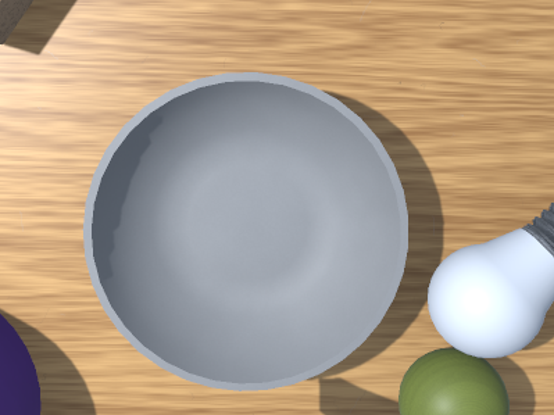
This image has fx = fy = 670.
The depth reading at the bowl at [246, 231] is twenty-seven centimetres.
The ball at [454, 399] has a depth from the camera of twenty-five centimetres.
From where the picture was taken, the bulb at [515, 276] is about twenty-four centimetres away.
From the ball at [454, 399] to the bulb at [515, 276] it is five centimetres.
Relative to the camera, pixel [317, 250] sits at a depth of twenty-eight centimetres.
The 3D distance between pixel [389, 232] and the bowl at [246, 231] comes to six centimetres.
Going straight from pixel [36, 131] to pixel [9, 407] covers eleven centimetres.
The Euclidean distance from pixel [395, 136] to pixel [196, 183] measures eight centimetres.
